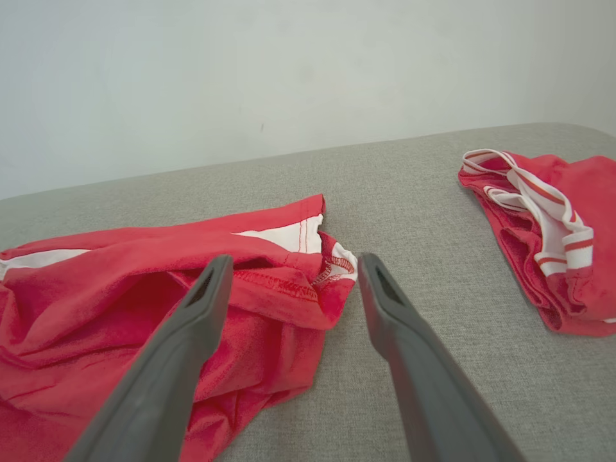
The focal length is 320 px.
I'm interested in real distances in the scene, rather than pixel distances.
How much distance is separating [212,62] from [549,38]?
54.4 centimetres

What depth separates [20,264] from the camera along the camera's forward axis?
0.828ft

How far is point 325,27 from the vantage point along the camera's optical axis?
0.513 meters

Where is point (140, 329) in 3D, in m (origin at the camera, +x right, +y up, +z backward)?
(-0.096, -0.056, -0.175)

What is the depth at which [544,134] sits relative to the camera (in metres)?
0.415

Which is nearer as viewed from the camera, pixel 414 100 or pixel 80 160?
pixel 414 100

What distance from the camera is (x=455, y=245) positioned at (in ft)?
0.763

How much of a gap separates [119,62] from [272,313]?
2.007 feet

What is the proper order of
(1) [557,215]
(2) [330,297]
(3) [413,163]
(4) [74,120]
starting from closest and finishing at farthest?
(2) [330,297]
(1) [557,215]
(3) [413,163]
(4) [74,120]

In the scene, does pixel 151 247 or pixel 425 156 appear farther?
pixel 425 156

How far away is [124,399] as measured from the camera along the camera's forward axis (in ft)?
0.190

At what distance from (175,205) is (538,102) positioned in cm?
61.5

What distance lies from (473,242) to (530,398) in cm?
11.4

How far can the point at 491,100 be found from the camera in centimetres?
55.5

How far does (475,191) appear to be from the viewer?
27.4 cm

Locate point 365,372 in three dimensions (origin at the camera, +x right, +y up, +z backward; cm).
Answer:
(3.2, -7.9, -17.0)

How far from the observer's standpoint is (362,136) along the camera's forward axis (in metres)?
0.601

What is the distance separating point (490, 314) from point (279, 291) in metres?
0.133

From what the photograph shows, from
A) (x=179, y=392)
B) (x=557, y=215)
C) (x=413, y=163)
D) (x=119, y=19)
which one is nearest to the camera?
(x=179, y=392)

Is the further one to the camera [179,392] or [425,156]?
[425,156]

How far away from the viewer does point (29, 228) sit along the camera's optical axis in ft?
1.199

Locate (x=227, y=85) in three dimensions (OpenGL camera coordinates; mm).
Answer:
(-140, 254, -565)

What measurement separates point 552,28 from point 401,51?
0.233m
